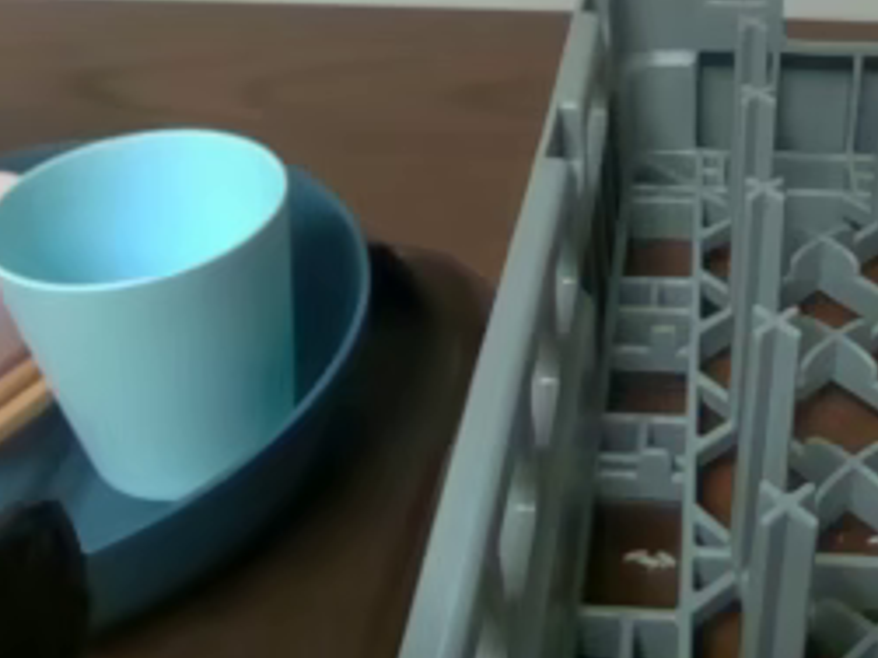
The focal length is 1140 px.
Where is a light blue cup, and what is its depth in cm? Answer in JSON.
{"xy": [134, 232], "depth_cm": 31.3}
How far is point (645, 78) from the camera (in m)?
0.343
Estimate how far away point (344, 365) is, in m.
0.301
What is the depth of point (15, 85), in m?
0.551
